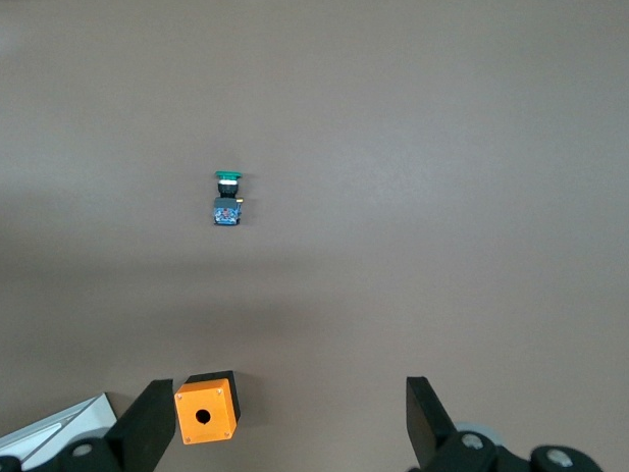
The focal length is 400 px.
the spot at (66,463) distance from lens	9.8 cm
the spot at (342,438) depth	62.2 cm
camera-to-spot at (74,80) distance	59.1 cm
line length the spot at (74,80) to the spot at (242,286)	40.0 cm
